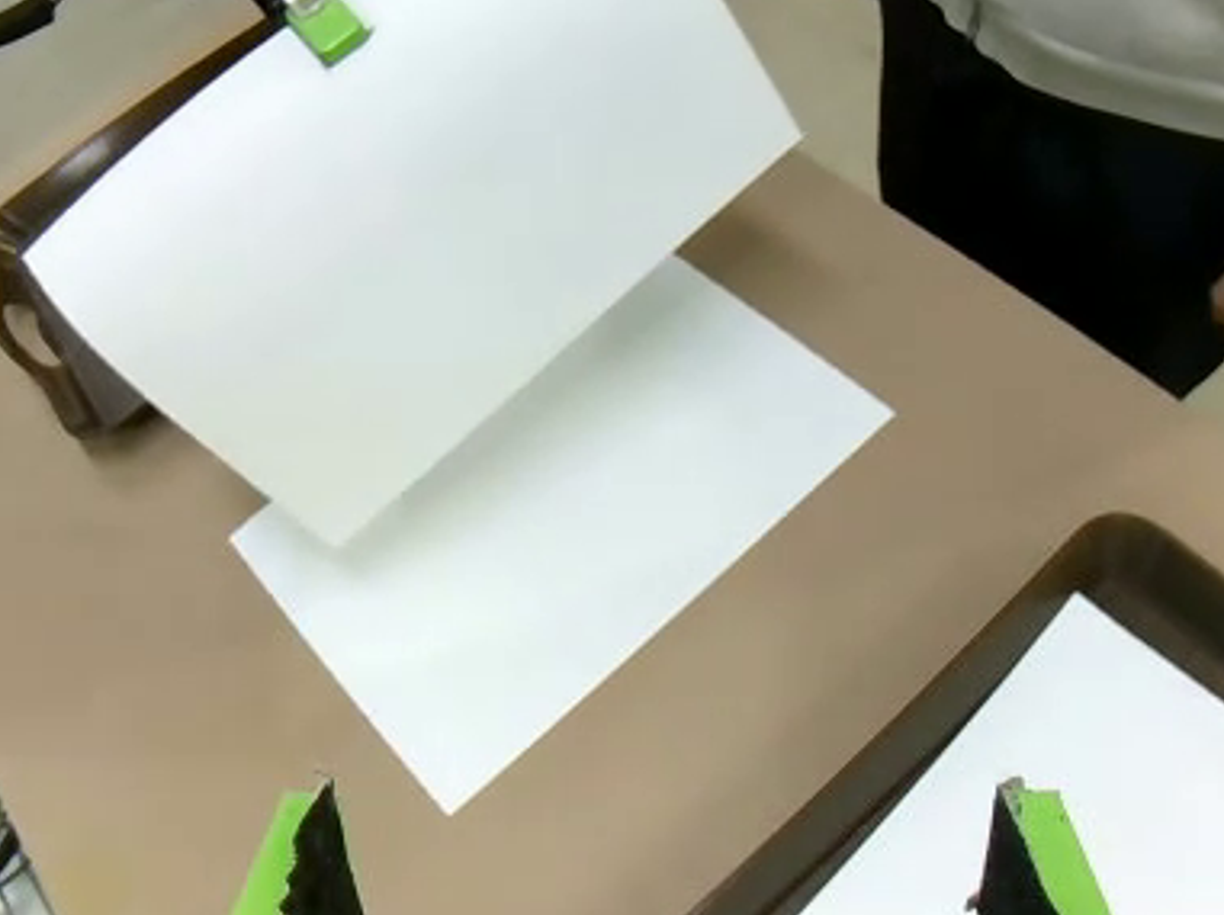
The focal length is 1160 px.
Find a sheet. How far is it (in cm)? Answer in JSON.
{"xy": [682, 425], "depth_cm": 59.7}
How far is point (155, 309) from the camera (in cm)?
44.1
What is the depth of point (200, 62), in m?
0.812
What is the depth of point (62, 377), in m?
0.662
